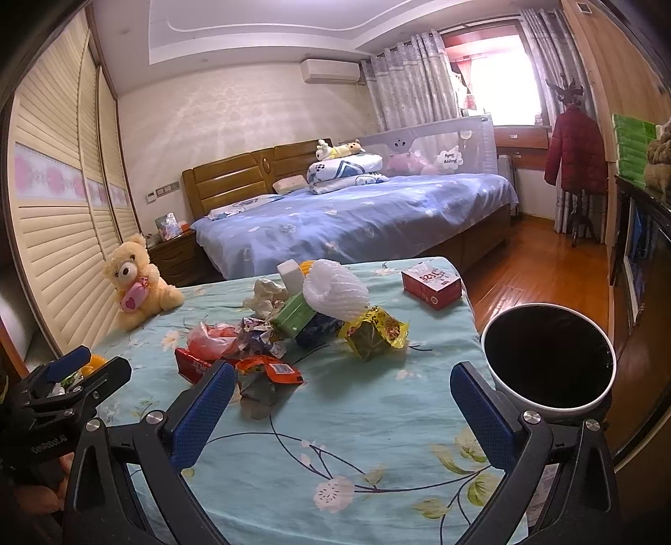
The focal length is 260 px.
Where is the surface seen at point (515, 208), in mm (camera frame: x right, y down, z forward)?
(1617, -742, 1918)

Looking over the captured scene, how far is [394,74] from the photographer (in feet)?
7.20

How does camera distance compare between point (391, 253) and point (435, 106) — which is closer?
point (391, 253)

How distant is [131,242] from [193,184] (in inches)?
75.30

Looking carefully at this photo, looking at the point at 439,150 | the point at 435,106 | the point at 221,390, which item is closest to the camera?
the point at 221,390

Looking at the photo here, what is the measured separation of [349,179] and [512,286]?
132.0 cm

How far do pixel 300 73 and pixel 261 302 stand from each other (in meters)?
3.08

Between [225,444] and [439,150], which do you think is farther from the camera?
[439,150]

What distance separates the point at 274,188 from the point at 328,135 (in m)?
0.95

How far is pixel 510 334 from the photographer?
316 mm

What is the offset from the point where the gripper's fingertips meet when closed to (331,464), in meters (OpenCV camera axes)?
(-0.009, 0.103, 0.043)

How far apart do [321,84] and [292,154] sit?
1.06 m

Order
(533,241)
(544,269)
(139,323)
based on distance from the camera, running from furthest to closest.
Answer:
(533,241) → (544,269) → (139,323)

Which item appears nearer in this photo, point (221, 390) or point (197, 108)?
point (221, 390)

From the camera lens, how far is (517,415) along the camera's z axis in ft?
0.20

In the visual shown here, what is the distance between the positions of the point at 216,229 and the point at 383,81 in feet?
8.85

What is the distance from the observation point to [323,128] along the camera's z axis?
2570 mm

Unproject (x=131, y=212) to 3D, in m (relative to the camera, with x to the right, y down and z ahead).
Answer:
(-1.828, -0.671, 1.651)

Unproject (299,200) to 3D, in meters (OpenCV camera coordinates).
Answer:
(-0.281, -0.603, 1.680)

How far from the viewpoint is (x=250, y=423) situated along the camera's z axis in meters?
0.22

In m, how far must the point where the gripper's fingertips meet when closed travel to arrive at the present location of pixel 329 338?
0.20

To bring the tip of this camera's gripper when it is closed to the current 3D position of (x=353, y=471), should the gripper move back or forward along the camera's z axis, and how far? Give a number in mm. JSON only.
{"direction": "forward", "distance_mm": 34}

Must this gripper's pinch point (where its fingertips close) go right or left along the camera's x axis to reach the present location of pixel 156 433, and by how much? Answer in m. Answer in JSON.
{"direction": "left", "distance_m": 0.055}

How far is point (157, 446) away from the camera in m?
0.05

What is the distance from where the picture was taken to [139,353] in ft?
1.22

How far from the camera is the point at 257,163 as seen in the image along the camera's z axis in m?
2.26

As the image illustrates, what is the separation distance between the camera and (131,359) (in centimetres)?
35.7
